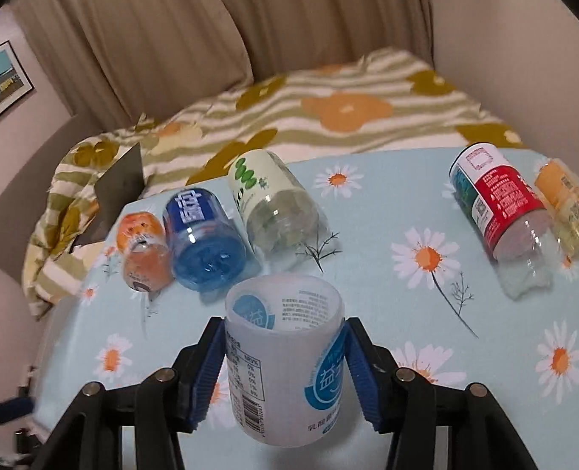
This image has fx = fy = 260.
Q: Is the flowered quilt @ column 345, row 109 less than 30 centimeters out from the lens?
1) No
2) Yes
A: 1)
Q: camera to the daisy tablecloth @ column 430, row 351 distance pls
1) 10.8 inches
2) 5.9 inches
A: 2)
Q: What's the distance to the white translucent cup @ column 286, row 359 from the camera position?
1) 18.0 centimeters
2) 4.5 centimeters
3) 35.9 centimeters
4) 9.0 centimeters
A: 4)
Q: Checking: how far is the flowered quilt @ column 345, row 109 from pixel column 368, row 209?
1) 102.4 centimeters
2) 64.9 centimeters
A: 2)
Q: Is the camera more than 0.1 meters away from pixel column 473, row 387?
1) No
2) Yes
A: 1)
